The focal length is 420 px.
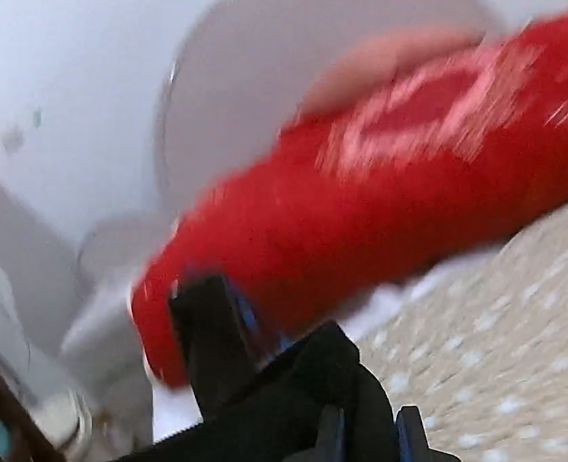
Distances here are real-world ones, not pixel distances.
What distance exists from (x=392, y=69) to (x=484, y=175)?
0.542 meters

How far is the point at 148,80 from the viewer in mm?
1272

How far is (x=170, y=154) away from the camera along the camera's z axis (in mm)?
1303

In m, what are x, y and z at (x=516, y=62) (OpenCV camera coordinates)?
(0.317, -0.261, 0.509)

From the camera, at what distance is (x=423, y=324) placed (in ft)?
1.160

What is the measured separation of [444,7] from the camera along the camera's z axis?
141.0 cm

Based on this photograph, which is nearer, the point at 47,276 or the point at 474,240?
the point at 474,240

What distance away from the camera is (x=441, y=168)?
44.7 cm

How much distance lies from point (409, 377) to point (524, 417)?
0.343 feet

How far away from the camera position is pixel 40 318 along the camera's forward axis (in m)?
1.290

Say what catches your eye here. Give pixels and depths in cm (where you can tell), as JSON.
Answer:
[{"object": "long red pillow", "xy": [426, 156], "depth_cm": 47.2}, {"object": "black pants", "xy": [289, 408]}]

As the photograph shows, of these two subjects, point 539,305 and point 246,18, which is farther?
point 246,18

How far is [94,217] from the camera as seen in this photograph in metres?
1.301

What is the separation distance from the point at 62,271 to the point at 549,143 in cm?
139.9

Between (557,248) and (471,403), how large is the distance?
214mm

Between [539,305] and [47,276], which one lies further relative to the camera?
[47,276]

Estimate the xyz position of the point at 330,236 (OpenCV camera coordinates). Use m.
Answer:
(0.049, 0.006, 0.441)

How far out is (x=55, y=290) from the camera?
1295 millimetres
